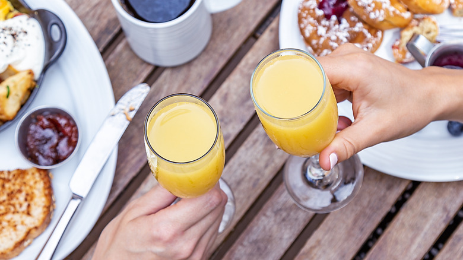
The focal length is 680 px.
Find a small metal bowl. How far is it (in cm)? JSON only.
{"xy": [32, 119], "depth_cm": 60.1}
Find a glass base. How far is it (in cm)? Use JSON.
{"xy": [323, 186], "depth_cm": 64.2}
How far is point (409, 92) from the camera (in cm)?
53.6
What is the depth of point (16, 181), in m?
0.612
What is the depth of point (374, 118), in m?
0.527
